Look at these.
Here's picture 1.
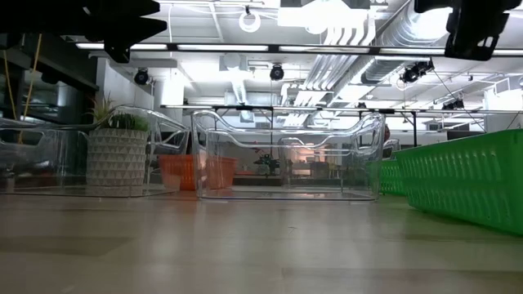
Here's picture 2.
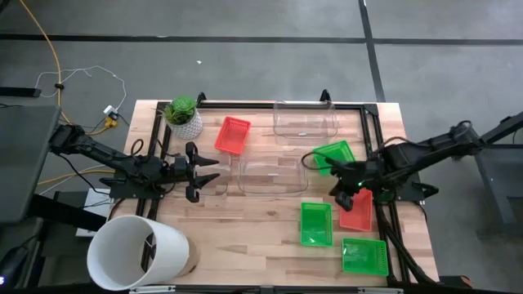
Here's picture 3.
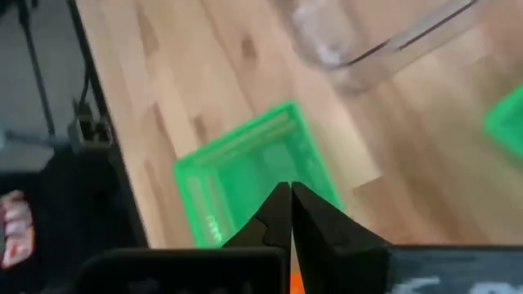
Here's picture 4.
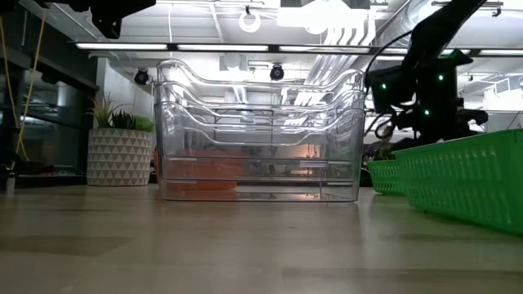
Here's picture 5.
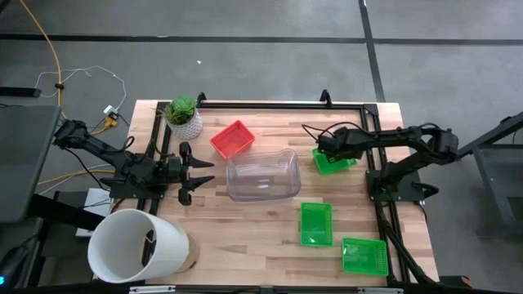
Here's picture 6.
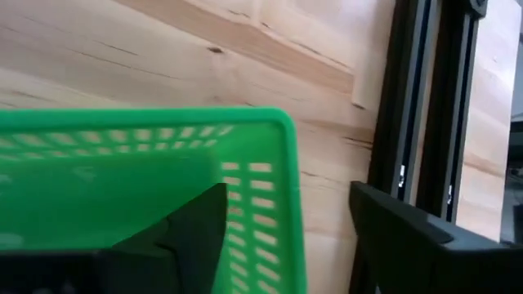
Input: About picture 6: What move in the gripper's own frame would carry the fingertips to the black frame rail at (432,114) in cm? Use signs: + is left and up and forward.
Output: [-12.9, +0.4, +12.2]
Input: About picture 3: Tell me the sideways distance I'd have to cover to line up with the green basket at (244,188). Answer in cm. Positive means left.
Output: +3.7
